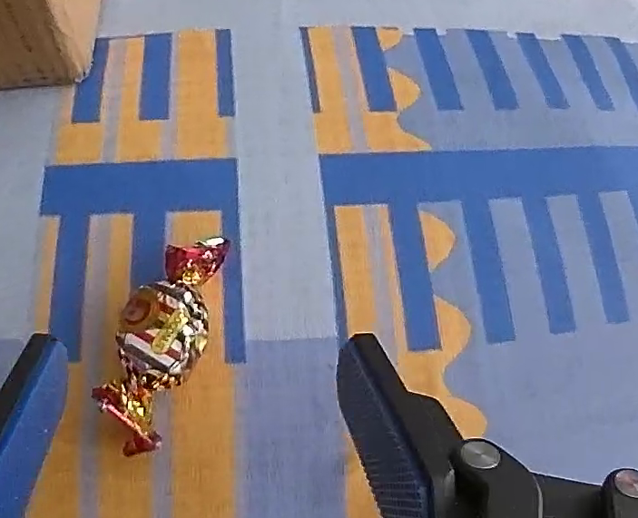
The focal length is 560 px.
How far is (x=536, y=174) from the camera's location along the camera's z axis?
0.179 meters

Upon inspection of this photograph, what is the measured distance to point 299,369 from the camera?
0.488ft

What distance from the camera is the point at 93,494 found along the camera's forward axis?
0.129m

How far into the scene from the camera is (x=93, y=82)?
0.174m

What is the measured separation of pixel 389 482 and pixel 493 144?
12.6 centimetres

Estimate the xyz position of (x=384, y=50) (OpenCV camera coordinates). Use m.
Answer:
(0.026, -0.074, 0.192)

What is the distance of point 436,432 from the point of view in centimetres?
9.0

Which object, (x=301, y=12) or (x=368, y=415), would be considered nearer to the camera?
(x=368, y=415)

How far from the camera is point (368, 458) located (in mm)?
106

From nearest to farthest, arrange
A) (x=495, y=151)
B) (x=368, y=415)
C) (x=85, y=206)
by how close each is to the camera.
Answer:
(x=368, y=415), (x=85, y=206), (x=495, y=151)

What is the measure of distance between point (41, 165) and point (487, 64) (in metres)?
0.163

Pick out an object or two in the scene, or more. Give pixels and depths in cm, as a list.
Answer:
- red-gold twist-wrapped candy [161,328]: 13.0 cm

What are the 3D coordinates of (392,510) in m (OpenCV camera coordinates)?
(0.014, 0.043, 0.090)

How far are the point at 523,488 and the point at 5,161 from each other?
170mm

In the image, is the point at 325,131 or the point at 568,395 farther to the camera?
the point at 325,131

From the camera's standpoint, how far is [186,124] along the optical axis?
0.172 m

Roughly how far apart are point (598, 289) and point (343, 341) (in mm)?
87

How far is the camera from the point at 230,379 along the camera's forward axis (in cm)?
14.5
